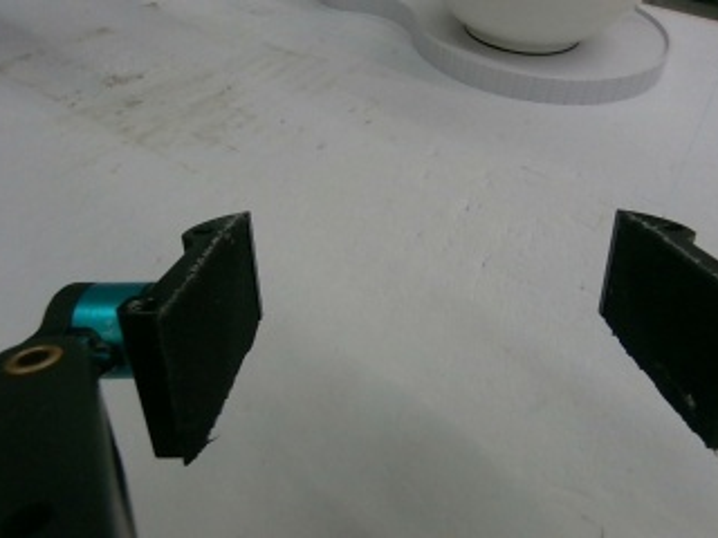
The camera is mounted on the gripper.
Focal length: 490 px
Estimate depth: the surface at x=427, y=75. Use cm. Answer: 29.3 centimeters
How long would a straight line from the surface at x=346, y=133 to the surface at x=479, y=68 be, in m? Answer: 0.093 meters
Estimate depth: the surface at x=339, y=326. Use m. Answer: 0.169 meters
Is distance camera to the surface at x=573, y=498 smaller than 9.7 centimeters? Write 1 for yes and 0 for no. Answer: 0
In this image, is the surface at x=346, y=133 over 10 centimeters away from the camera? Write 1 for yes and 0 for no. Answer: 1
